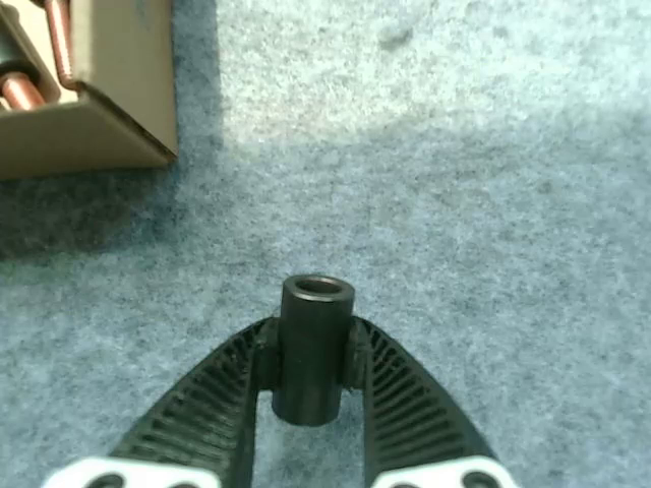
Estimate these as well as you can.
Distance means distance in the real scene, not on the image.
I'd like to know the distance between point x=45, y=372 and point x=605, y=115.
Answer:
about 199 millimetres
At what distance from the camera does point x=45, y=372 appear?
Answer:
about 147 millimetres
I'd like the distance from the camera to point x=230, y=298.
Answer:
about 148 millimetres
Please tell me the depth of point x=605, y=115 as seen from the camera.
Answer:
about 151 millimetres
State how much farther from the camera point x=286, y=77 is than point x=290, y=327.
Answer:
about 43 millimetres
Please verify whether the lens is less than 110 millimetres from point x=100, y=308. Return a boolean.
Answer:
false
Please tell me the depth of point x=149, y=19 as seen from the camera.
Answer:
about 140 millimetres
